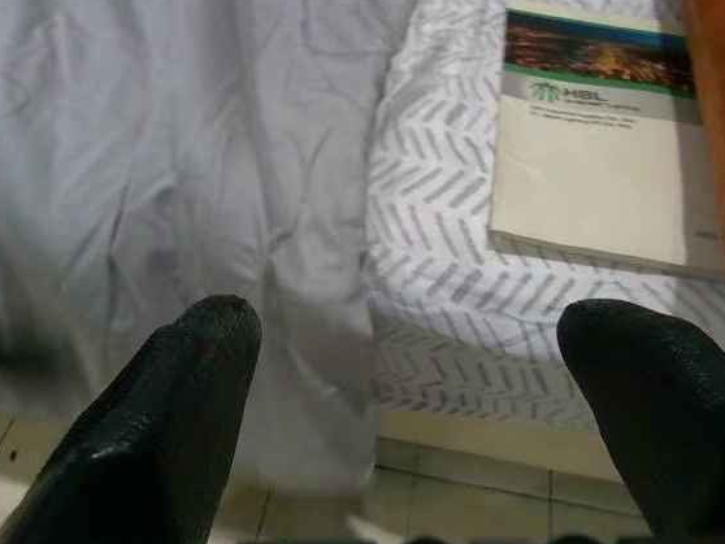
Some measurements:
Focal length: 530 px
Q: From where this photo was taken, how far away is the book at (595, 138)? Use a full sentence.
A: The book at (595, 138) sits 41 cm from the camera.
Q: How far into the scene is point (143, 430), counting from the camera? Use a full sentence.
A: The range from the camera to point (143, 430) is 6 cm.
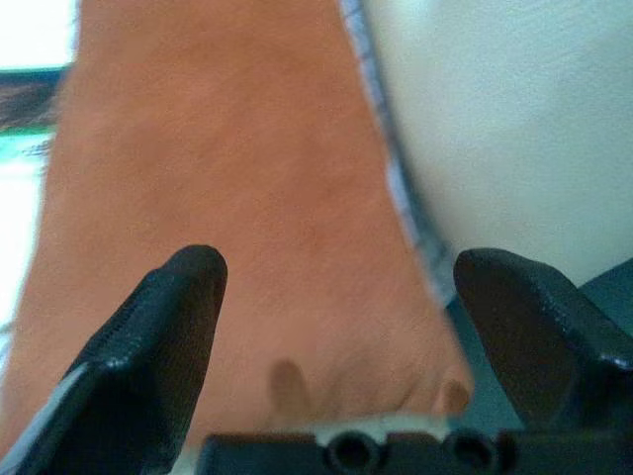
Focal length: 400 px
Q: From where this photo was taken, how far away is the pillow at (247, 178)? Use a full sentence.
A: The pillow at (247, 178) sits 21 cm from the camera.
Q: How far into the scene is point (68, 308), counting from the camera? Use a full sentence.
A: The range from the camera to point (68, 308) is 19 cm.
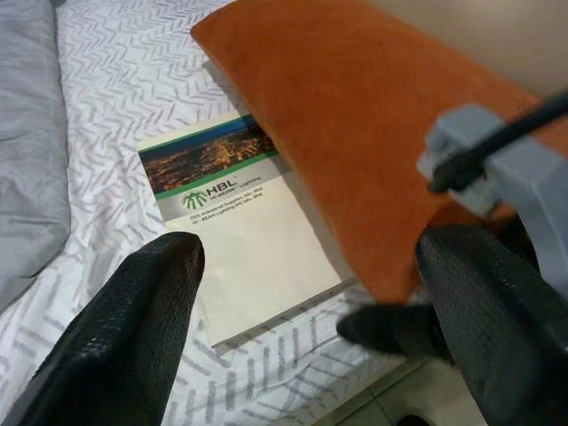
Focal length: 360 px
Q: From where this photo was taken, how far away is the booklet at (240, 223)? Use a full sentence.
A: The booklet at (240, 223) sits 37 cm from the camera.
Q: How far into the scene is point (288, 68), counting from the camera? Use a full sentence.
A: The range from the camera to point (288, 68) is 36 cm.
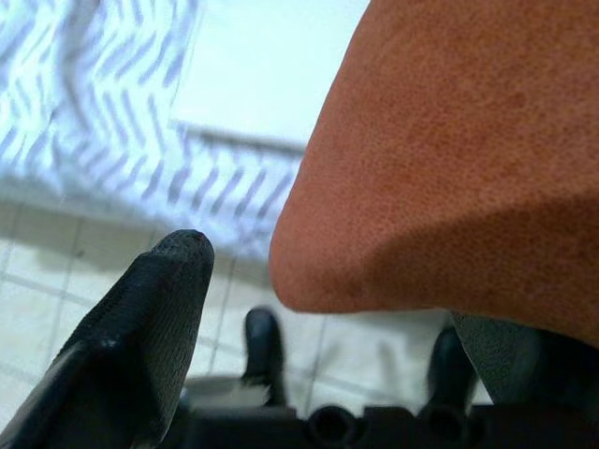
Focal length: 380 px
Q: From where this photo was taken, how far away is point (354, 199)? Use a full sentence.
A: Point (354, 199) sits 8 cm from the camera.
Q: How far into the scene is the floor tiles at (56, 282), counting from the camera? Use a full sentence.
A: The range from the camera to the floor tiles at (56, 282) is 83 cm.
